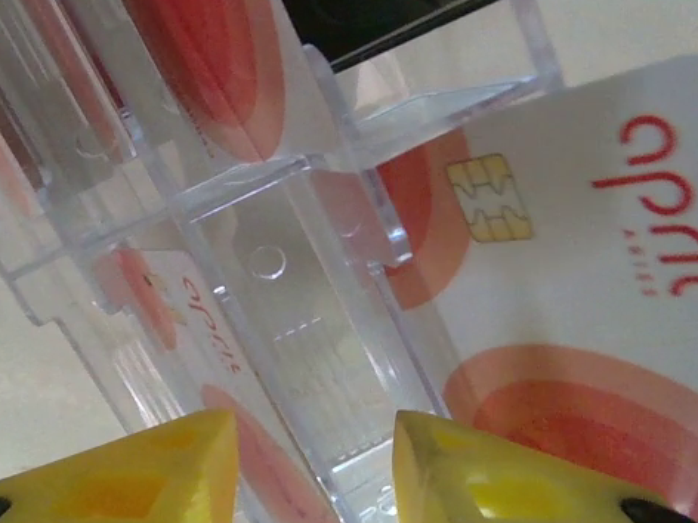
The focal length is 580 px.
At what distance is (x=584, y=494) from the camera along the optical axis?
69 mm

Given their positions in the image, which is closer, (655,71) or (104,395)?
(655,71)

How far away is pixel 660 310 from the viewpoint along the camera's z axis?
2.62 inches

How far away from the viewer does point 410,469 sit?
0.083m

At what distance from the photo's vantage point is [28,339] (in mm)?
156

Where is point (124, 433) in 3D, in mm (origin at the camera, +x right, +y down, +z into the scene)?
(-65, 50, 167)

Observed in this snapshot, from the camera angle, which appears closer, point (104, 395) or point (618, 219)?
point (618, 219)

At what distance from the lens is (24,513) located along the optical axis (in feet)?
0.200

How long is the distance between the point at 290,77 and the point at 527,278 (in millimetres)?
38

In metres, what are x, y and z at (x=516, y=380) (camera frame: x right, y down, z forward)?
(0.024, 0.017, 0.085)

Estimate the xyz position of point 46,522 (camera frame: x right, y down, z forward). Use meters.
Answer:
(-0.032, 0.027, 0.060)

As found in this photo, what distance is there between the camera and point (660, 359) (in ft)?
0.229

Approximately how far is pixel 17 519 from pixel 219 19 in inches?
2.37

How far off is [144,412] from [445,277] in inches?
4.64

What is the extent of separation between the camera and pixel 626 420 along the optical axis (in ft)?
0.254

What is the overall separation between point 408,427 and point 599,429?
0.025 metres

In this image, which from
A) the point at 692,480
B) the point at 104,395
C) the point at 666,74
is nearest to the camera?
the point at 666,74

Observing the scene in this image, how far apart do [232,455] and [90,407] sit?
0.310 feet

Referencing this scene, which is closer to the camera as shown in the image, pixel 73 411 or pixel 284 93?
pixel 284 93

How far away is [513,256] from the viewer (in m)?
0.074

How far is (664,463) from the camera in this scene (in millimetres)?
77

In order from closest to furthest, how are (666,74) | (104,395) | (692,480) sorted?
1. (666,74)
2. (692,480)
3. (104,395)
